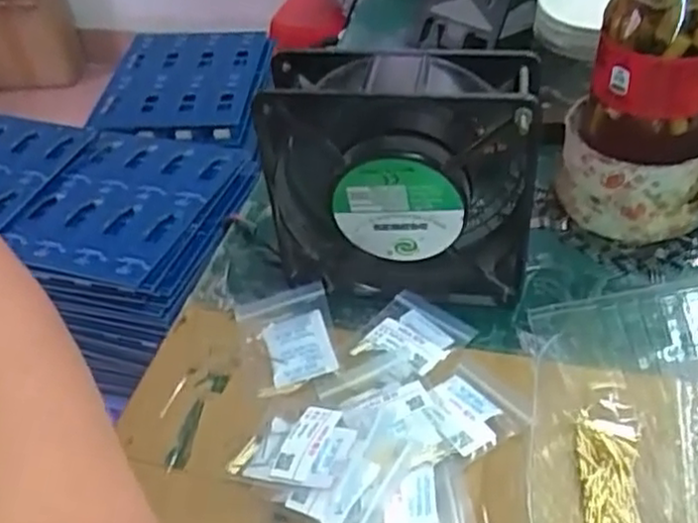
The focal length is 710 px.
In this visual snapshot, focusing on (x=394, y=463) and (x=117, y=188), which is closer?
(x=394, y=463)

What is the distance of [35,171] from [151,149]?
107 mm

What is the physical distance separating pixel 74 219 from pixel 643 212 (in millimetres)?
474

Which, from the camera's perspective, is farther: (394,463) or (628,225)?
(628,225)

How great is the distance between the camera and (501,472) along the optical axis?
0.284 metres

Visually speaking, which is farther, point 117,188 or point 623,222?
point 117,188

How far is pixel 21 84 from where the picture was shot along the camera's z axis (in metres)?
2.097

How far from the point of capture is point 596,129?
0.374 meters

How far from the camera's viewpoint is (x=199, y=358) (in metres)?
0.347

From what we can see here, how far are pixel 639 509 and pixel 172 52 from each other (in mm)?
724

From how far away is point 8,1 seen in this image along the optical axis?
6.438 ft

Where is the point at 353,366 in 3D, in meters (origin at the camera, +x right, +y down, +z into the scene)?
(0.002, 0.049, 0.328)

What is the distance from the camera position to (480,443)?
11.40 inches

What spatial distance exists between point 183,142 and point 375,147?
0.455 m

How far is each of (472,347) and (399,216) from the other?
71 millimetres

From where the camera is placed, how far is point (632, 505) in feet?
0.871

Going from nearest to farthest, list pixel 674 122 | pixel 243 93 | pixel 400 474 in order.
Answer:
pixel 400 474
pixel 674 122
pixel 243 93

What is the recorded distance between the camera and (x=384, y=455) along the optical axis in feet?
0.931

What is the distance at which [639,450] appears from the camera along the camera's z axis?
0.281 m

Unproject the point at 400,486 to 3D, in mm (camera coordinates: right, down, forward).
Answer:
(20, 87, 274)

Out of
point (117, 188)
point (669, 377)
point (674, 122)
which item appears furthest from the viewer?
point (117, 188)

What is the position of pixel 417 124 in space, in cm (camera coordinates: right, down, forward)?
(3.1, -6.1, 31.6)
